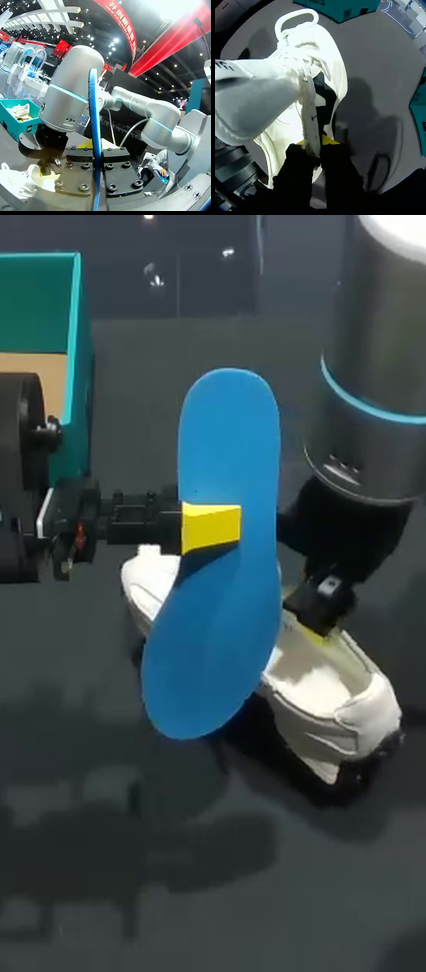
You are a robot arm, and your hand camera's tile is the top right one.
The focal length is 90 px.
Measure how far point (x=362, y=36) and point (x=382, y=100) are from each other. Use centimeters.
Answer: 22.8 centimeters.
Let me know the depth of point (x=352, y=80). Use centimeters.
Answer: 24.2 centimeters.
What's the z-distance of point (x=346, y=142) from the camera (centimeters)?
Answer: 24.3 centimeters.
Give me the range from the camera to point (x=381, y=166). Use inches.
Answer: 9.0 inches.
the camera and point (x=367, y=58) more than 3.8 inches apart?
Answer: Yep.
